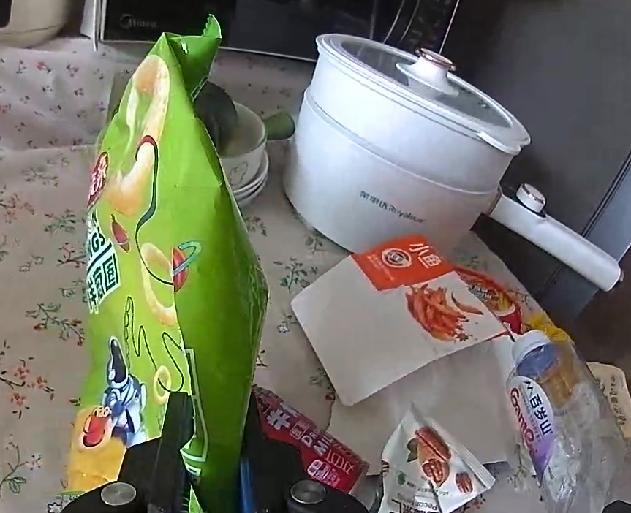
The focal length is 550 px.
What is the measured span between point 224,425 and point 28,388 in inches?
9.11

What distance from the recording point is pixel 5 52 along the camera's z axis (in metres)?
0.400

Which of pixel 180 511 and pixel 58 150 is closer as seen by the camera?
pixel 180 511

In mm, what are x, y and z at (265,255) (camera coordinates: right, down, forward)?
(-46, -1, 414)

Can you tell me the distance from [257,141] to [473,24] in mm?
565

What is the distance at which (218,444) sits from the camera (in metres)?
0.083

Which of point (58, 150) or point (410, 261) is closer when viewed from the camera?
point (410, 261)

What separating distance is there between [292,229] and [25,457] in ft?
1.061

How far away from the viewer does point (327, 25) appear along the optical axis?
52.4 cm

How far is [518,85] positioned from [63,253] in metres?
0.696

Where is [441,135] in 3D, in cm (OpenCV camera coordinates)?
(10.7, -10.0, 36.1)

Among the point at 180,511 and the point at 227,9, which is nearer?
the point at 180,511

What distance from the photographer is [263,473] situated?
0.254 feet

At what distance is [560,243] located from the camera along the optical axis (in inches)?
18.68

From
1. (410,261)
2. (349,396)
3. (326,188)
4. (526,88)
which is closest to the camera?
(349,396)

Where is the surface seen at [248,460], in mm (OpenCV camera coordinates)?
(-12, 39, 81)

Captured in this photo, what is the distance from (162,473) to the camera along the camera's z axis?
0.231 ft

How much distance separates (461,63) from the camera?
76.7cm

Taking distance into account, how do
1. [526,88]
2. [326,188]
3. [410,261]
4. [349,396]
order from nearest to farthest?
[349,396] → [410,261] → [326,188] → [526,88]

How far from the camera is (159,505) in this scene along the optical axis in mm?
63

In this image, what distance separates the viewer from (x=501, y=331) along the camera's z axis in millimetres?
323

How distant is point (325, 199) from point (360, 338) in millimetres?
157

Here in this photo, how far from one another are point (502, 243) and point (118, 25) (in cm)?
63.8
